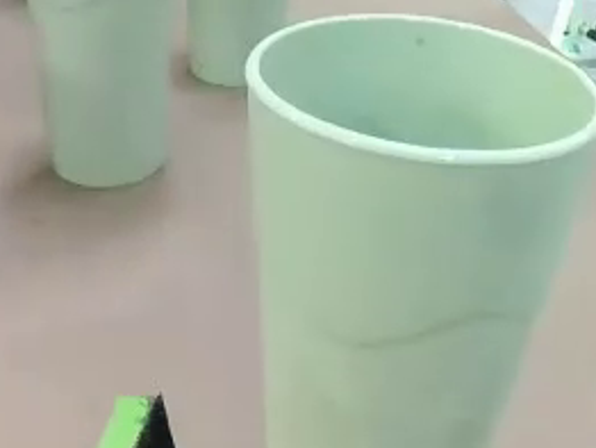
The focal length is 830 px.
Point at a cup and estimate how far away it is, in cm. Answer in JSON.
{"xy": [447, 278], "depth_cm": 17.7}
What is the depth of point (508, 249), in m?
0.18
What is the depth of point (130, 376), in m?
0.32
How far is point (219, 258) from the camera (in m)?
0.40
